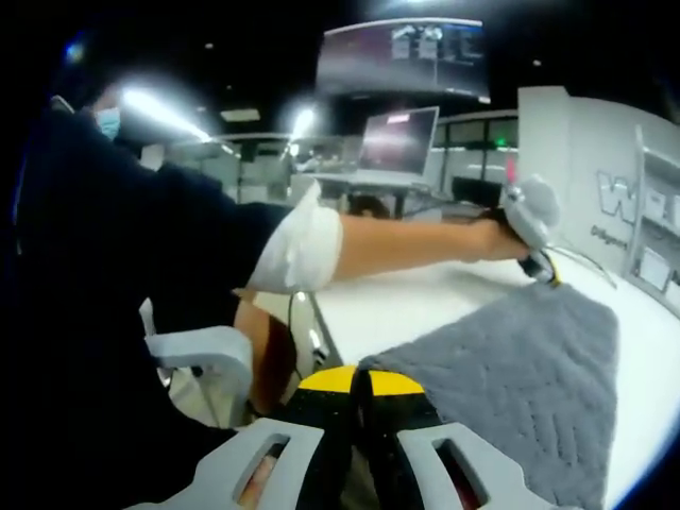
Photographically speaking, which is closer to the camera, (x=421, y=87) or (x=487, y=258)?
(x=487, y=258)

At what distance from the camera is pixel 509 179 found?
2111 millimetres

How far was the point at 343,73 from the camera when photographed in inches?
22.88

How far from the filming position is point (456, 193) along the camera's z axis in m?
3.279

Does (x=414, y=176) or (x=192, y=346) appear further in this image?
(x=414, y=176)

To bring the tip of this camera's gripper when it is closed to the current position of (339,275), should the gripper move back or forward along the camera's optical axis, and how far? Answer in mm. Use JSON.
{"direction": "forward", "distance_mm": 109}

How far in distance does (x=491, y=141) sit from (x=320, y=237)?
4.004 m

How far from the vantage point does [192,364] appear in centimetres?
21.6

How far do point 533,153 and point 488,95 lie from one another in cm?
236.6

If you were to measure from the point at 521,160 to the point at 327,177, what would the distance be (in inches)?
108.58

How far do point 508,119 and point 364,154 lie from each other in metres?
3.369

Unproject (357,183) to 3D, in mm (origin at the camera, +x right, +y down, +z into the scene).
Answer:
(6, -180, 475)

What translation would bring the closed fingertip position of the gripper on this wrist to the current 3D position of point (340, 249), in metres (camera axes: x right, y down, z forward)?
(-0.025, -0.070, 0.087)

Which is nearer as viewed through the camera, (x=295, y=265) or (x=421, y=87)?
(x=295, y=265)

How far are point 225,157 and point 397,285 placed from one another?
4.889 metres

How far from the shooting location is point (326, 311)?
0.215 metres

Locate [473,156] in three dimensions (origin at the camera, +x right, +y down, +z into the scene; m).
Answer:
(2.081, -1.904, 3.238)

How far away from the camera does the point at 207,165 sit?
3629 millimetres

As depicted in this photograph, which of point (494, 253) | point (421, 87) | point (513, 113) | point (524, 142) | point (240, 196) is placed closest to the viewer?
point (494, 253)

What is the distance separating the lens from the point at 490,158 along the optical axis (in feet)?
9.590

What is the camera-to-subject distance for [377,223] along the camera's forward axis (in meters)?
0.225

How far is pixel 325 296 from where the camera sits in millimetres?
241

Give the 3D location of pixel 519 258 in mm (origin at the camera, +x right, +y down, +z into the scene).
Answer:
(211, -8, 234)

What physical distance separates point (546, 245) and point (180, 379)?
1.244 metres

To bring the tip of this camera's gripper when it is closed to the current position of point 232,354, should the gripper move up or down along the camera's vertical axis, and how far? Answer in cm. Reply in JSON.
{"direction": "down", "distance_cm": 5.6}

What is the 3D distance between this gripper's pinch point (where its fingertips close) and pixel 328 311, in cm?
9.6

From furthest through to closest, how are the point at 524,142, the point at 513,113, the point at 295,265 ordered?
the point at 513,113 > the point at 524,142 > the point at 295,265
